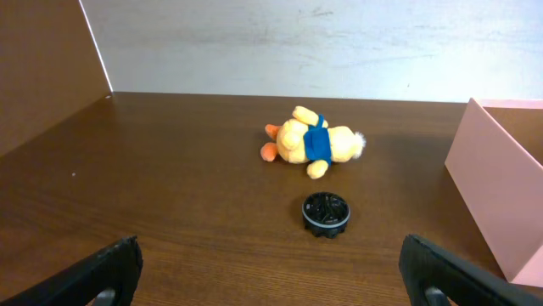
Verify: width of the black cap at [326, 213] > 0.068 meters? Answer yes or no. No
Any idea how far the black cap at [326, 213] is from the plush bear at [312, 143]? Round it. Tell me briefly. Just about 0.11 meters.
